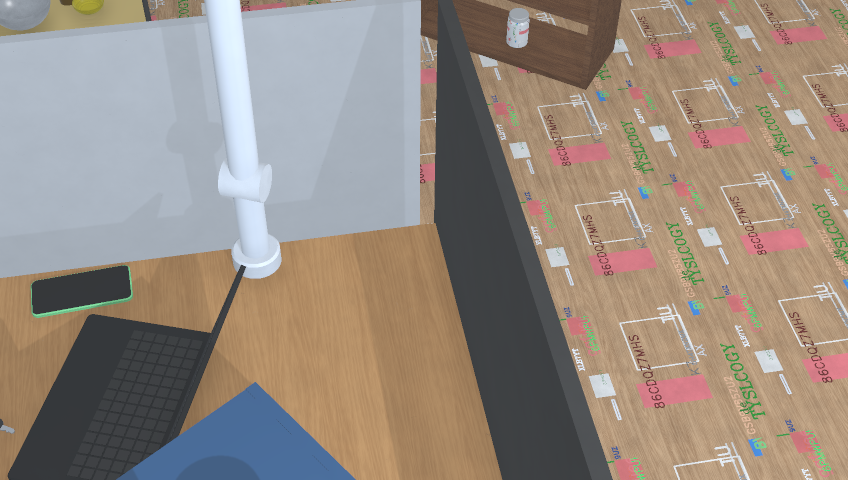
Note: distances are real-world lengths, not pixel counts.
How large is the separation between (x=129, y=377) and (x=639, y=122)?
1.833 m

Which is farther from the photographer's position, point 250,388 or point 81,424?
point 81,424

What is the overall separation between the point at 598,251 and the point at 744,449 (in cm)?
61.8

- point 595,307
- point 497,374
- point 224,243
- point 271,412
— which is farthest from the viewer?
point 595,307

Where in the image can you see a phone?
[81,291]

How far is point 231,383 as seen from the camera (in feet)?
5.723

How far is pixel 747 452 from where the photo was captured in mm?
2446

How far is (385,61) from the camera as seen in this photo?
2032mm

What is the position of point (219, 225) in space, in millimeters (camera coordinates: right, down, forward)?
(-396, -28, 2250)

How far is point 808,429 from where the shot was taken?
2.486 meters

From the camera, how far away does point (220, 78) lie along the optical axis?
5.288ft

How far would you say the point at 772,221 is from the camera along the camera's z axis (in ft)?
9.539

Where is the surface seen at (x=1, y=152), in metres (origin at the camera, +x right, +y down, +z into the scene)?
(-0.737, -0.153, 2.025)

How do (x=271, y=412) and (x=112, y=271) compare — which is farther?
(x=112, y=271)

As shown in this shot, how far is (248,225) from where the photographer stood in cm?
181.4

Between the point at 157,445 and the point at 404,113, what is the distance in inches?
30.92

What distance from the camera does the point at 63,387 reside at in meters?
1.723

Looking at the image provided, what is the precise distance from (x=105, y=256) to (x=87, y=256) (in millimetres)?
34
